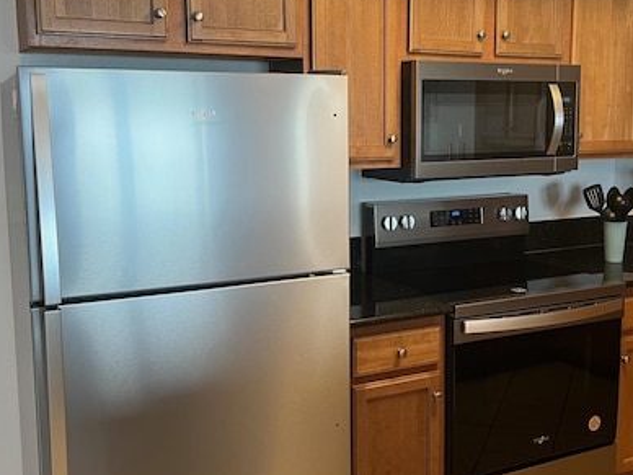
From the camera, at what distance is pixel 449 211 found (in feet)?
9.66

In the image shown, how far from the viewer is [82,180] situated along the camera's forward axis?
183cm

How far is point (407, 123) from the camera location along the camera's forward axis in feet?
8.47

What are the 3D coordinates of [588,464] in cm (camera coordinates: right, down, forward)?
(98, 82, 277)

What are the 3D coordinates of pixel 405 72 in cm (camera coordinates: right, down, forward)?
(30, -55, 255)

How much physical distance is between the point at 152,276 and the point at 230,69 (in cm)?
97

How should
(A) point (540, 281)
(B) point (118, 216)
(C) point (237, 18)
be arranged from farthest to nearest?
(A) point (540, 281) > (C) point (237, 18) > (B) point (118, 216)

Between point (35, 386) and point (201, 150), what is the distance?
27.0 inches

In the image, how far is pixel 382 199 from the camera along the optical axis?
2.92 m

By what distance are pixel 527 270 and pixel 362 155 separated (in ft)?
2.82

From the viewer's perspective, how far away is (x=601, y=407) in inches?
109

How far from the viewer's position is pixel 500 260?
122 inches

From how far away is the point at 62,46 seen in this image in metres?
2.13

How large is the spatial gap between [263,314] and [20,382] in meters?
0.86

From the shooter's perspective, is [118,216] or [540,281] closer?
[118,216]

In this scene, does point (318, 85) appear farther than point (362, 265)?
No

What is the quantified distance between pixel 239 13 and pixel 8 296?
1177mm

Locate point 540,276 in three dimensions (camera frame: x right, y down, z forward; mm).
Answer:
(826, 144, 2812)

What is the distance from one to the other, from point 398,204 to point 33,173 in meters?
1.42

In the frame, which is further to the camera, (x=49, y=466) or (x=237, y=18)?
(x=237, y=18)

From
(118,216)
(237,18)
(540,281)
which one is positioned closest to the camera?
(118,216)

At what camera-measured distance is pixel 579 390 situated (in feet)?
8.89

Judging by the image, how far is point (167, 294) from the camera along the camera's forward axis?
1964 mm
